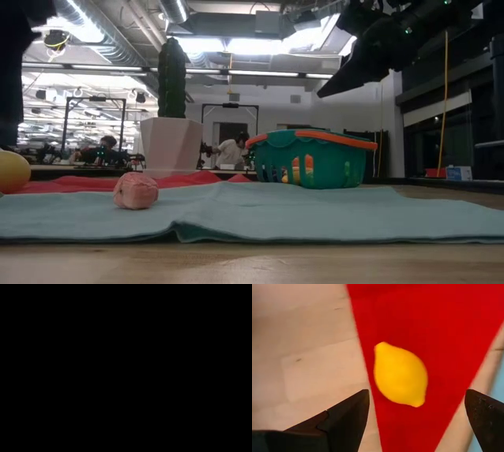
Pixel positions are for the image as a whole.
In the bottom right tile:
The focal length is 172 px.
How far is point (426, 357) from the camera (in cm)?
16.3
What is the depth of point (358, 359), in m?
0.161
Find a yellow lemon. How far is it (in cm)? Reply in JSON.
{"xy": [401, 380], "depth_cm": 13.5}
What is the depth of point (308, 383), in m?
0.156
